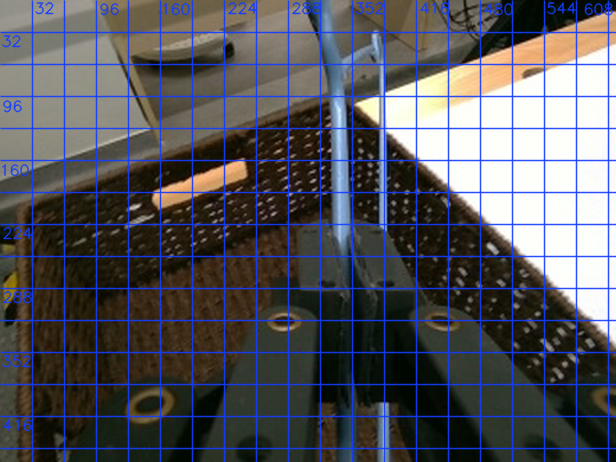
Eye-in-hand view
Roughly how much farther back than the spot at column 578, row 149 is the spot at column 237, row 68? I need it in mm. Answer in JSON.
{"value_mm": 1313}
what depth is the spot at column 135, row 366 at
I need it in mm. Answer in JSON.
{"value_mm": 325}
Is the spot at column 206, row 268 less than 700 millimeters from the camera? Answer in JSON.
{"value": true}
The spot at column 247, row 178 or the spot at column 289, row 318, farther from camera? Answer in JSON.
{"value": "spot at column 247, row 178"}
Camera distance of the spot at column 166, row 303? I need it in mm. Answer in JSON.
{"value_mm": 360}
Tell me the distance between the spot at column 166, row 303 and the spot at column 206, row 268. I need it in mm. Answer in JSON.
{"value_mm": 46}
